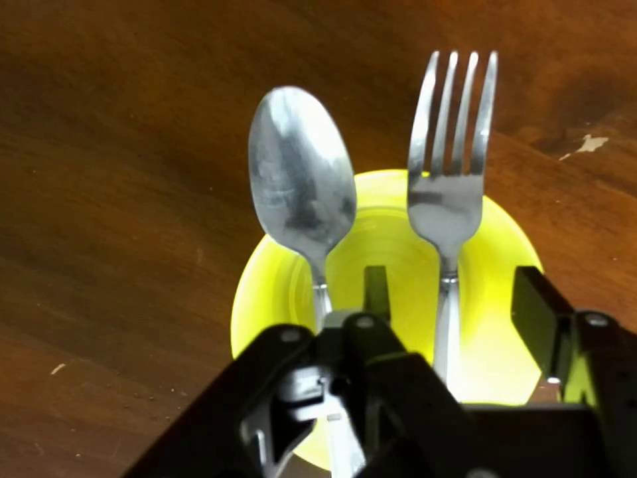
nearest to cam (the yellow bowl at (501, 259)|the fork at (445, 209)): the fork
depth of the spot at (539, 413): 9.0 centimeters
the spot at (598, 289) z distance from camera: 23.1 centimeters
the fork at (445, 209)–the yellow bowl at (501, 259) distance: 5.3 centimeters
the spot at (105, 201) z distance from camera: 21.6 centimeters
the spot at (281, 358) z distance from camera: 11.0 centimeters
